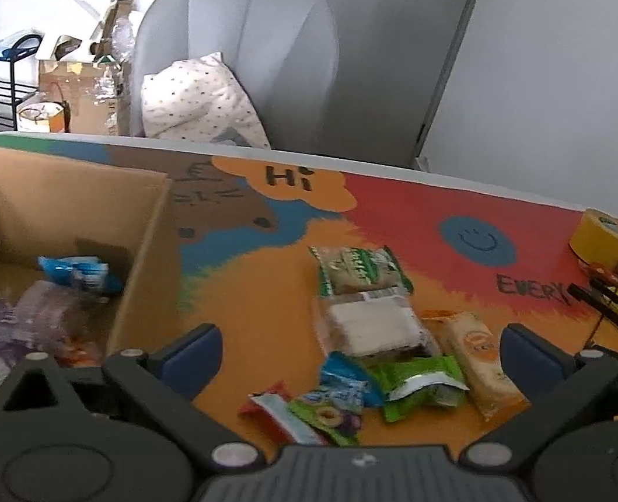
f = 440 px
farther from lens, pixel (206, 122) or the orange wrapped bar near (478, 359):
Pixel (206, 122).
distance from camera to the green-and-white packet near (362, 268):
353 millimeters.
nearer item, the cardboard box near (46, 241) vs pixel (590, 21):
The cardboard box near (46, 241).
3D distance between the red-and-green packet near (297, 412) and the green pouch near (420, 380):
84 millimeters.
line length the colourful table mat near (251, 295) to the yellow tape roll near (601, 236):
423 millimeters.
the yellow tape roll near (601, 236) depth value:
450 millimeters.
